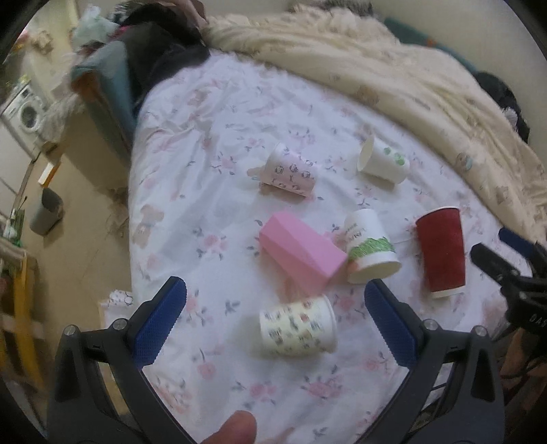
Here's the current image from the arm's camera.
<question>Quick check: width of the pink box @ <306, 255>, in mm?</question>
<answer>It measures about 55 millimetres.</answer>
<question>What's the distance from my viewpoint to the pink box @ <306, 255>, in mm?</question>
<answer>I'd estimate 215 millimetres.</answer>
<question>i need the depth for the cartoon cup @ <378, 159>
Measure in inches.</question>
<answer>It's roughly 11.9 inches from the lens.</answer>
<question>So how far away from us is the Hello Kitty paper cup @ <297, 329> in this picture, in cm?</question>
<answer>Somewhere near 17.7 centimetres.</answer>
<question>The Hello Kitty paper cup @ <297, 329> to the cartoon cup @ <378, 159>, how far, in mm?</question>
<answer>Around 277 millimetres, point to point.</answer>
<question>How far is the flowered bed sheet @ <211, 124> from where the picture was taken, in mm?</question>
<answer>Looks like 367 millimetres.</answer>
